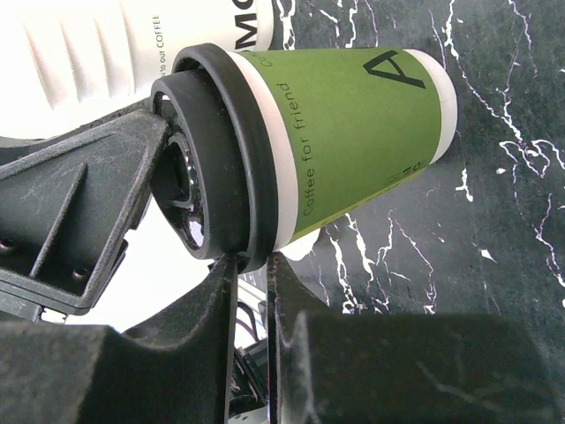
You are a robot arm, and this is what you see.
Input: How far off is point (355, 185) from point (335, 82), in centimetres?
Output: Roughly 3.8 centimetres in a straight line.
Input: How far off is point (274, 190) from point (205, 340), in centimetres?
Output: Roughly 6.1 centimetres in a straight line.
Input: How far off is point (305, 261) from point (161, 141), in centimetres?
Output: Roughly 23.4 centimetres in a straight line.
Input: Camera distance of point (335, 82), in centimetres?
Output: Its depth is about 13.7 centimetres.
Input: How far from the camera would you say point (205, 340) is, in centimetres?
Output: I'd estimate 7.1 centimetres.
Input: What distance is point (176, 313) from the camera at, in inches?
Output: It's 3.4 inches away.
